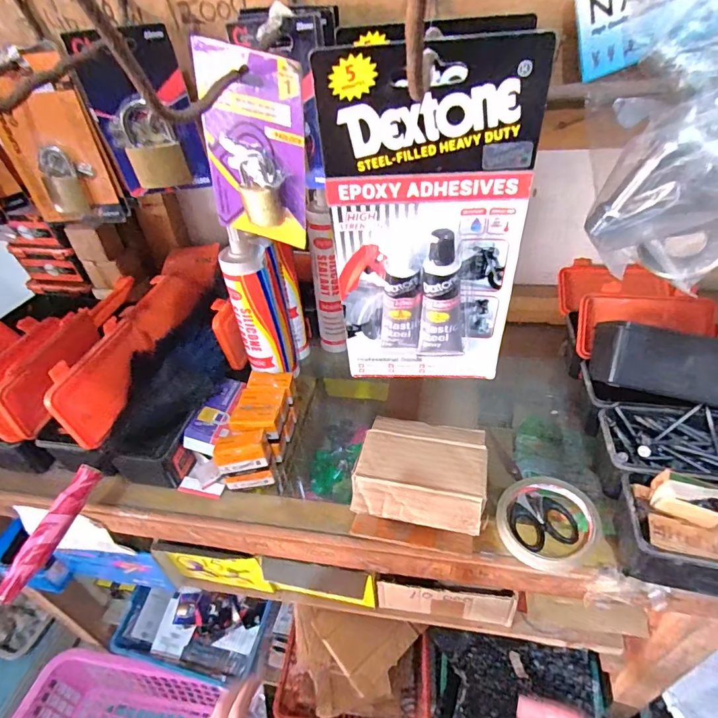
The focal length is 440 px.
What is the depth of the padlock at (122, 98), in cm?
27.9
